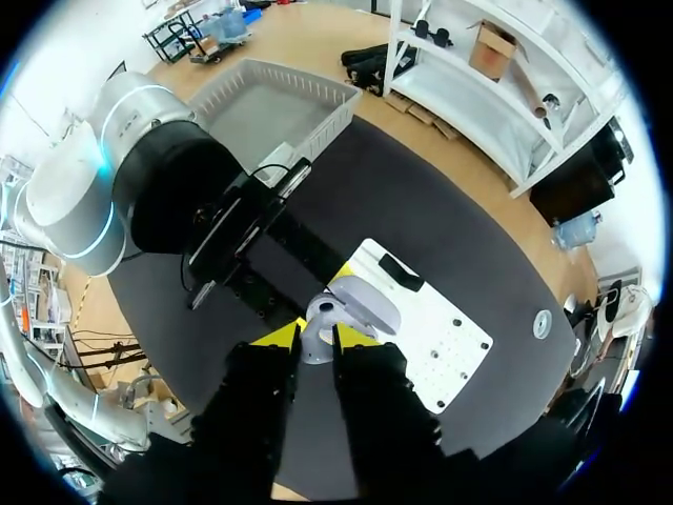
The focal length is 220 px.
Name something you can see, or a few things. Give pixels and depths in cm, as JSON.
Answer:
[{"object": "open case", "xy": [321, 314], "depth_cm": 12.4}, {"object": "grey bin", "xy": [276, 103], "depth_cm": 41.5}]

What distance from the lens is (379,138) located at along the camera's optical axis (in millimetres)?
376

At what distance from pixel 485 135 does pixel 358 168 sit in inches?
51.21

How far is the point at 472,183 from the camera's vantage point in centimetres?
111.6

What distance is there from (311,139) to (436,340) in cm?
35.5

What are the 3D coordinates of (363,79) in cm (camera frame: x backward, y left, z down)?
(-122.6, -27.8, -116.6)

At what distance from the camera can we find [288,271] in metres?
0.332

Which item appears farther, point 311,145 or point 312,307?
point 311,145

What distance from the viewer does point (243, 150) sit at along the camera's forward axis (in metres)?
0.391

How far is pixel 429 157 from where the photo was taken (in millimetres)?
1168

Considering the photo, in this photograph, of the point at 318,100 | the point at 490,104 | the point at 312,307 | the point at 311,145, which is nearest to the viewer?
the point at 312,307

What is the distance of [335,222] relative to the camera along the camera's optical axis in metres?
0.345

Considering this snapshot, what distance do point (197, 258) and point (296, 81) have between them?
0.434 m

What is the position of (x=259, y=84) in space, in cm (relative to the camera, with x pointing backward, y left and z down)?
(-43.4, 16.2, -40.3)

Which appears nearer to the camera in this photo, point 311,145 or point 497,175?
point 311,145

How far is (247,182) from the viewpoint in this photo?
0.136 m

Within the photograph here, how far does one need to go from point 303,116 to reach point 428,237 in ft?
1.096

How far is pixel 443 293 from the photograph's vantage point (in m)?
0.309
